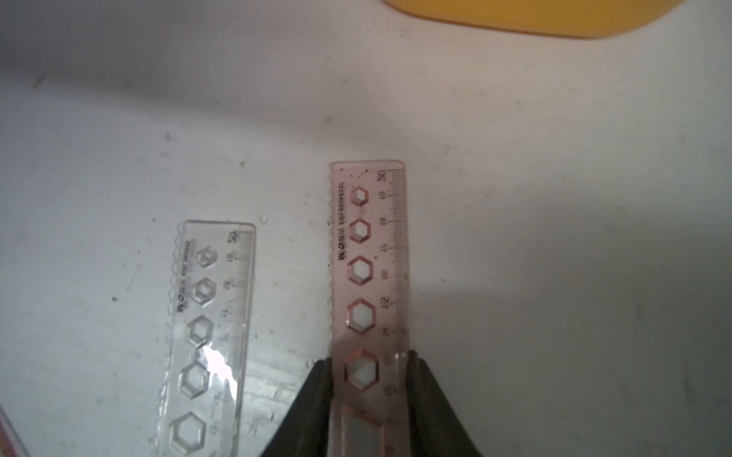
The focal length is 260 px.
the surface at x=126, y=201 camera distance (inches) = 4.1
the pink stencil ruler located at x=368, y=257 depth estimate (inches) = 4.0
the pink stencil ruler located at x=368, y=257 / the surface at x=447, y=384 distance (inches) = 2.1
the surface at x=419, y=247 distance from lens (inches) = 4.0
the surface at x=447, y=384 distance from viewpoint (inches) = 3.8
